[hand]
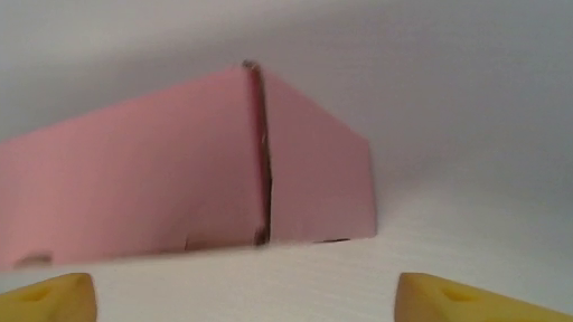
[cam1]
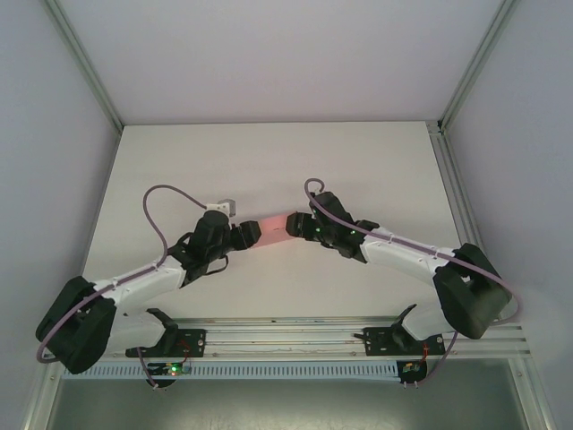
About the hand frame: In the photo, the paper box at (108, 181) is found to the left of the gripper.
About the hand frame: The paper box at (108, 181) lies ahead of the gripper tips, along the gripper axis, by 1.8 cm.
